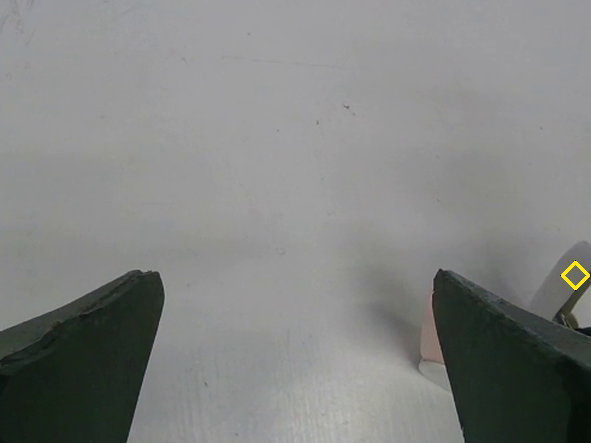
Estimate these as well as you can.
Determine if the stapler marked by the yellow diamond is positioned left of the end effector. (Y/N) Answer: N
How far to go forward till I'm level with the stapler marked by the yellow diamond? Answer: 2.2 inches
